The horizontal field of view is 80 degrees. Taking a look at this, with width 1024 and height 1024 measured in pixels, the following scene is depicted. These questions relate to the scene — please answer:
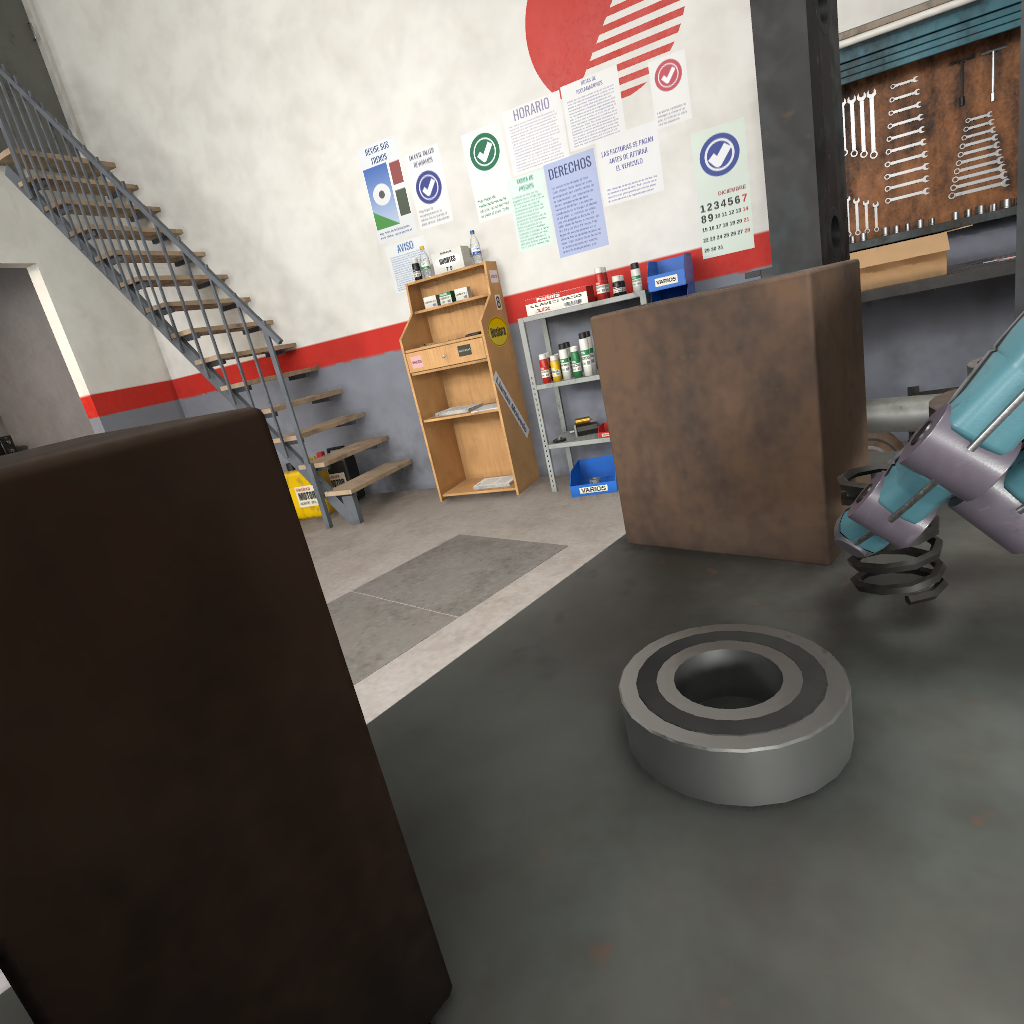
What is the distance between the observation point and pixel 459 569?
315.6cm

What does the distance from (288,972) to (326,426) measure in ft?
15.88

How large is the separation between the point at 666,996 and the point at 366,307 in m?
5.07

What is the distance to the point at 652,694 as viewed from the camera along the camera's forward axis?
0.20 m

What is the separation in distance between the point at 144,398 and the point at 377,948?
656.5cm

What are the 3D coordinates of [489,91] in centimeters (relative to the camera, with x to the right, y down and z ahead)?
(-14.2, -266.2, 387.1)

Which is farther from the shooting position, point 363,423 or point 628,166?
point 363,423

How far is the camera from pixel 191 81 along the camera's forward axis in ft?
15.40

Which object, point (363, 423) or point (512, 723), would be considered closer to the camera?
point (512, 723)

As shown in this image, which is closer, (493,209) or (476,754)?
(476,754)

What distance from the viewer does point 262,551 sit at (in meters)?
0.10

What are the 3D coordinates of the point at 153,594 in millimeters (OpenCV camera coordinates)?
(-54, 12, 92)

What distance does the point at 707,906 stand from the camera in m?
0.15

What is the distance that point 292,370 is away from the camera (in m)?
5.27

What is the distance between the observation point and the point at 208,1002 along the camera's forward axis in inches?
3.94

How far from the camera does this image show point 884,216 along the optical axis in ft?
10.74

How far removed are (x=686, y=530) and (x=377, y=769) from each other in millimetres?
264

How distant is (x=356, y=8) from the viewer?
4019mm

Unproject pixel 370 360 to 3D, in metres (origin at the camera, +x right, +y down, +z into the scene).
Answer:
(-1.139, -1.219, 4.920)

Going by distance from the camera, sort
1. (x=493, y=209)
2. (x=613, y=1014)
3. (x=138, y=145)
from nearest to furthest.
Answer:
(x=613, y=1014)
(x=493, y=209)
(x=138, y=145)

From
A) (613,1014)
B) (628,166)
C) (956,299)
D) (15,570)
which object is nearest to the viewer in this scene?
(15,570)

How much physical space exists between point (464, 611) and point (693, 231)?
269.4cm

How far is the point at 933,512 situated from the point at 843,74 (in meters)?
3.86
